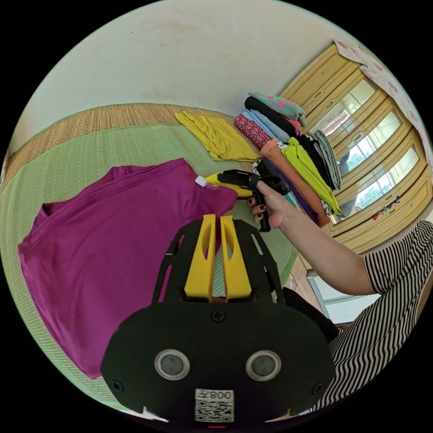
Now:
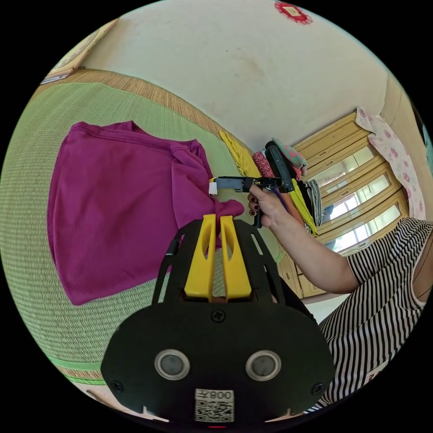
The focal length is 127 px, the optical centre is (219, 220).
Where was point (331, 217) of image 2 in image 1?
[350, 168]
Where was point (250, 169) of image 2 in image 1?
[229, 147]
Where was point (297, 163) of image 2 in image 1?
[292, 114]
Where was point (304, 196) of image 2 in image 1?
[312, 157]
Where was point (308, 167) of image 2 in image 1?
[306, 114]
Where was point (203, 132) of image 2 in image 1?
[147, 130]
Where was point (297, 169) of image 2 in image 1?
[294, 121]
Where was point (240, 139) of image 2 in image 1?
[211, 109]
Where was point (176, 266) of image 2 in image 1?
on the gripper
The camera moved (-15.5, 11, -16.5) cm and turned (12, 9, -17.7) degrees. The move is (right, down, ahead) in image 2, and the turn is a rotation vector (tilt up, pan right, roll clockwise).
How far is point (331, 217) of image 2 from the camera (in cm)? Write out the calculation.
In image 1: (350, 168)
Lens distortion: too large to triangulate
Estimated depth ≈ 131.8 cm
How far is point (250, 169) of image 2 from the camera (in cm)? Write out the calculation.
In image 1: (229, 147)
Lens distortion: too large to triangulate
Estimated depth ≈ 78.3 cm
